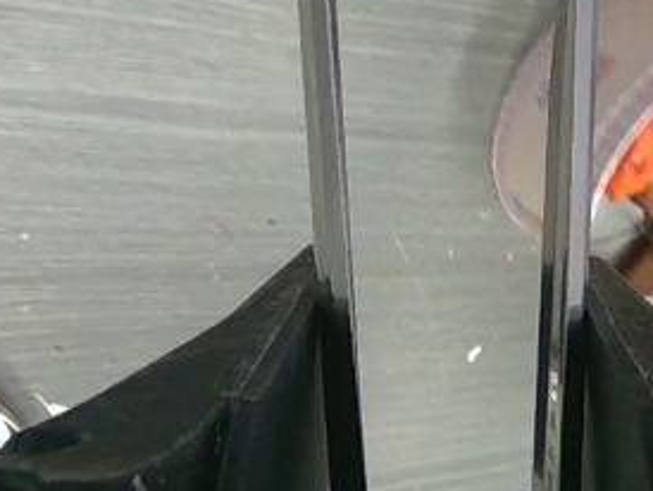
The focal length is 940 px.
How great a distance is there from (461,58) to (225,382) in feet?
0.901

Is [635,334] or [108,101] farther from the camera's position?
[108,101]

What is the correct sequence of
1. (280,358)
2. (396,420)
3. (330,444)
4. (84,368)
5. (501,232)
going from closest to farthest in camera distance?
(280,358) < (330,444) < (84,368) < (501,232) < (396,420)

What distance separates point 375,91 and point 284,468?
252 millimetres

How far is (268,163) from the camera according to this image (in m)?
0.343

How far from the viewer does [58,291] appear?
0.340 metres

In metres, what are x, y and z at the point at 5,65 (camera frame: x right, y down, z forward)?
(-0.093, -0.053, 0.285)

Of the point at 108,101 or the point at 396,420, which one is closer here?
the point at 108,101

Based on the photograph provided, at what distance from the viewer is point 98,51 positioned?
11.54 inches

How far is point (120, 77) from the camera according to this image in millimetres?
301

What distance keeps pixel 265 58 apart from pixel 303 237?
81 millimetres

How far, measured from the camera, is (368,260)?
39.2 cm

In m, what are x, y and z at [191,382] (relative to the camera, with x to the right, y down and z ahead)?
(-0.013, 0.013, 0.094)

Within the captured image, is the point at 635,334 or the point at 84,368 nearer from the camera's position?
the point at 635,334

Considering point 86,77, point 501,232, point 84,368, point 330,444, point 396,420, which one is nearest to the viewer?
point 330,444

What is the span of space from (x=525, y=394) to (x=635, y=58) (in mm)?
226

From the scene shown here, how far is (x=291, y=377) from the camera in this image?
106 millimetres

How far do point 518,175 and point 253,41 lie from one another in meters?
0.123

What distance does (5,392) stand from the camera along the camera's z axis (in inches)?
14.04

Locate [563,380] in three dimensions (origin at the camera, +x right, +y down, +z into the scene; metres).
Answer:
(0.030, 0.017, 0.119)

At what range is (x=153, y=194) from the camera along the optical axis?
0.331 meters

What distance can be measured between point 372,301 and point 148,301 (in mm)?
98

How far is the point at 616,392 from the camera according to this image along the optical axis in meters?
0.094
